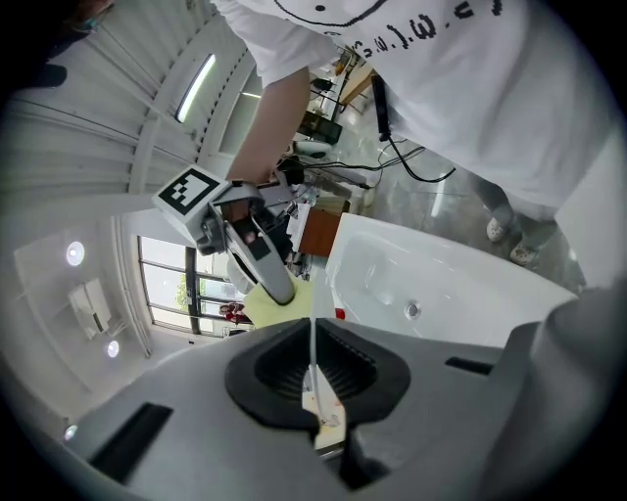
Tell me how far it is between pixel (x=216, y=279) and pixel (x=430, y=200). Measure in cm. 490.8 centimetres
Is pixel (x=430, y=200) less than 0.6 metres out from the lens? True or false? False
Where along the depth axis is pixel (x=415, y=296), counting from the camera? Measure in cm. 36.2 centimetres
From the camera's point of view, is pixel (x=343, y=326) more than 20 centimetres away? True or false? False
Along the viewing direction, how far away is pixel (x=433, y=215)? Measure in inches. 37.3 inches
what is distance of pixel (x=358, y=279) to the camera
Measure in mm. 528 millimetres
